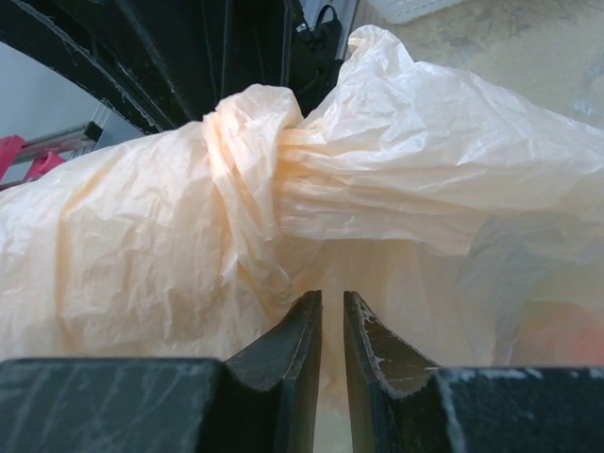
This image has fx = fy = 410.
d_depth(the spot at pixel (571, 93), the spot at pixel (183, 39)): 7.6 in
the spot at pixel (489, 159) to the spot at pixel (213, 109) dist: 3.3 in
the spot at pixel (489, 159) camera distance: 4.1 in
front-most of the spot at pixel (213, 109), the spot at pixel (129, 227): The spot at pixel (129, 227)
